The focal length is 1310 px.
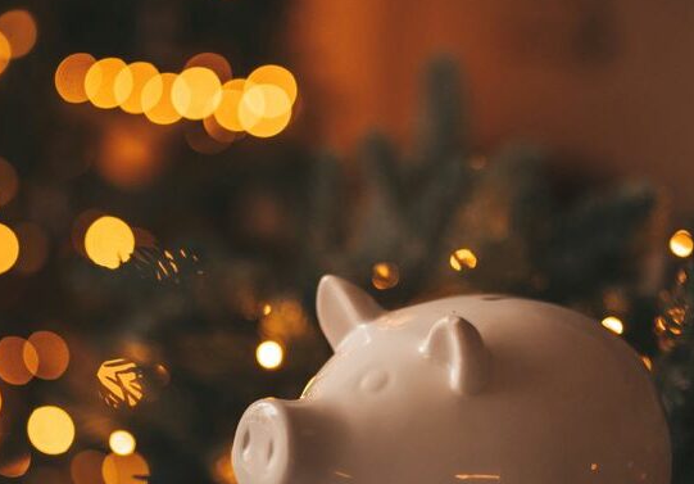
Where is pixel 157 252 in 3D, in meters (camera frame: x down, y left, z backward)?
(0.01, 0.10, -0.69)

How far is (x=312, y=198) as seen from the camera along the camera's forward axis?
101cm

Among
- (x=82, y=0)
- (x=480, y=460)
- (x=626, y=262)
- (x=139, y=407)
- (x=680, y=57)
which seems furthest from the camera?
(x=680, y=57)

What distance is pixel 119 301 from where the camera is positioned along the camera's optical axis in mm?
1219

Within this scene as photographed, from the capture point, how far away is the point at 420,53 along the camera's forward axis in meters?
3.65

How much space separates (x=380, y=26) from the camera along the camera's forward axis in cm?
367

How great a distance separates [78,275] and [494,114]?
284cm

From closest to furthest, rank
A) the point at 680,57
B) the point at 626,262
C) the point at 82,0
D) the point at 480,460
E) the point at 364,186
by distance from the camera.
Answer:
the point at 480,460 → the point at 626,262 → the point at 364,186 → the point at 82,0 → the point at 680,57

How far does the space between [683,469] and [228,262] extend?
32 cm

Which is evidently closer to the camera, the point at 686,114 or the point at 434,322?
the point at 434,322

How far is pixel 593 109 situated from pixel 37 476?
243cm

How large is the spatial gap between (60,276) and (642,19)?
2.31 meters

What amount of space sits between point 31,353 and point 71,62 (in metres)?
0.32

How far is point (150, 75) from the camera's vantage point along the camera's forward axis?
1.48 metres

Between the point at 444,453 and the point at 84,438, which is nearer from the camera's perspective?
the point at 444,453

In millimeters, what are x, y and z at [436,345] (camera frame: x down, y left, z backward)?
(43, -37, -543)

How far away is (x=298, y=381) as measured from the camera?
782 mm

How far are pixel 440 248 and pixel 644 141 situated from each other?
8.77 ft

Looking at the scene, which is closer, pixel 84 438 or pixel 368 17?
pixel 84 438

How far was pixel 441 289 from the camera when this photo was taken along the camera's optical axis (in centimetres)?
82

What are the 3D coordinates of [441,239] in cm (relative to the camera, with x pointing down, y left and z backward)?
(0, -6, -88)

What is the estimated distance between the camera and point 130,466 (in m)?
0.89

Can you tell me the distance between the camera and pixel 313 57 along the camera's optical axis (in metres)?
1.72
